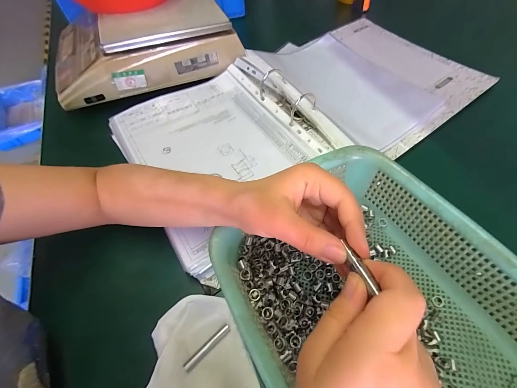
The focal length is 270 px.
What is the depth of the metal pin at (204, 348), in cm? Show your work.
Edges: (229, 325), (184, 370)
True size ≈ 6.1 cm
Apparent size = sqrt((229 - 184)^2 + (370 - 325)^2) = 64 px
Depth = focal length * true size / apparent size = 270 * 6.1 / 64 = 25.7 cm
